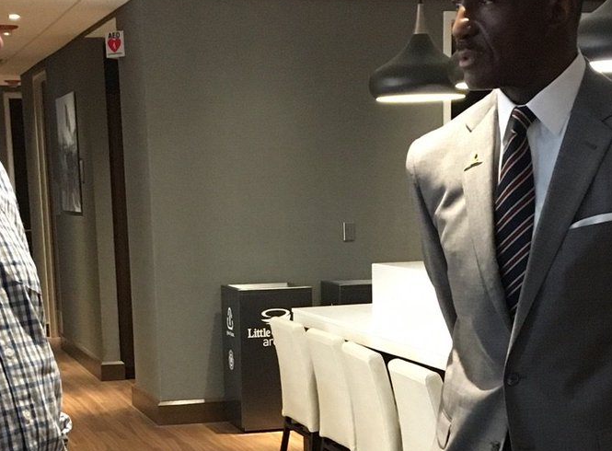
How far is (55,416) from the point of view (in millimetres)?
1493

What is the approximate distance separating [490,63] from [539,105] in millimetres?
112

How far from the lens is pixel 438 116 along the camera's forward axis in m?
6.53

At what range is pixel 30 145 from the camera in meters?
9.45

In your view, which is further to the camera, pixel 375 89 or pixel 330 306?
pixel 330 306

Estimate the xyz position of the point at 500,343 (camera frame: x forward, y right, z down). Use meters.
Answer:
(1.52, 0.30, 0.18)

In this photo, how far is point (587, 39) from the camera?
121 inches

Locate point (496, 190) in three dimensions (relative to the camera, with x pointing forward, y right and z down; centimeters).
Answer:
(158, 31, -6)

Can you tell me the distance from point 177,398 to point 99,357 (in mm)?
1606

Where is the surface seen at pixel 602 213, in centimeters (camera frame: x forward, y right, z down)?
(143, 43, -2)

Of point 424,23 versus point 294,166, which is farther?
point 294,166

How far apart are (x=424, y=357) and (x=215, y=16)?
119 inches

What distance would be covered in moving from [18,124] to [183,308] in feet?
21.1

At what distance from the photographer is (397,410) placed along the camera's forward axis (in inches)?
147

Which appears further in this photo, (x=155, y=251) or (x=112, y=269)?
(x=112, y=269)

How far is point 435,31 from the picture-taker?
645 centimetres

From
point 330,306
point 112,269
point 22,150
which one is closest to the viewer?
point 330,306

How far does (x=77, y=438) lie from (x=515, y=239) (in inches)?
184

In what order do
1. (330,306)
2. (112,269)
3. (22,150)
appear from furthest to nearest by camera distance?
(22,150), (112,269), (330,306)

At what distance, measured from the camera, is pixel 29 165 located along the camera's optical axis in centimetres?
951

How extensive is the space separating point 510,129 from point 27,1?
197 inches

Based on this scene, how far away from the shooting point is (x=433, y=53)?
425 cm

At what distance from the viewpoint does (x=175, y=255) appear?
599 centimetres
